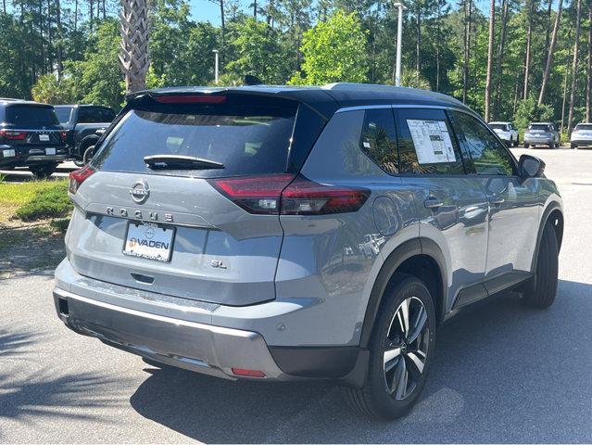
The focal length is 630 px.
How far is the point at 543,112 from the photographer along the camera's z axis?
5147 cm

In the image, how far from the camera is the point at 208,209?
3049mm

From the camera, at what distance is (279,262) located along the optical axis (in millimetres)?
2986

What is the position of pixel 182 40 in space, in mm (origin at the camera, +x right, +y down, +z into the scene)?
(-10991, -17558, 60438)

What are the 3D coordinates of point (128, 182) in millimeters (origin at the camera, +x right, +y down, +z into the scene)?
(-903, -217, 3375)

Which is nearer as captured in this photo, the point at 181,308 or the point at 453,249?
the point at 181,308

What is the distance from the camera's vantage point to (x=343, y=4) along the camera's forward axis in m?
72.1

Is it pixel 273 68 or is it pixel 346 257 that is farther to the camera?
pixel 273 68

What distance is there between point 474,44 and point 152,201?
7420cm

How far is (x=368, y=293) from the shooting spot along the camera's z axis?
10.7 ft

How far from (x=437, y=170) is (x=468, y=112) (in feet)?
3.05

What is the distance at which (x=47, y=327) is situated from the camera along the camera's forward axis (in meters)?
5.24

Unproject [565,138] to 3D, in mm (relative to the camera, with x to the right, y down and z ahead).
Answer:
(22022, -6849, 51188)

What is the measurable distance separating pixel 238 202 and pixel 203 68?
61135 mm

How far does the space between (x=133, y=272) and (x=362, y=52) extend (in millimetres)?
46741

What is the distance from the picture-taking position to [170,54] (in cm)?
5962

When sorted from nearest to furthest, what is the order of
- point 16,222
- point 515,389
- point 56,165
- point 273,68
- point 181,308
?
point 181,308 < point 515,389 < point 16,222 < point 56,165 < point 273,68

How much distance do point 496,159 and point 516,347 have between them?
1.48m

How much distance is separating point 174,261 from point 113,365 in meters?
1.61

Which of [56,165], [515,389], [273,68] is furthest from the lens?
[273,68]

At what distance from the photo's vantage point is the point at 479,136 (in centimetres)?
485

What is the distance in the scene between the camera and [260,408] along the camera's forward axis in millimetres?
3771

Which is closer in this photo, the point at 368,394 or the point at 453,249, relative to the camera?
the point at 368,394
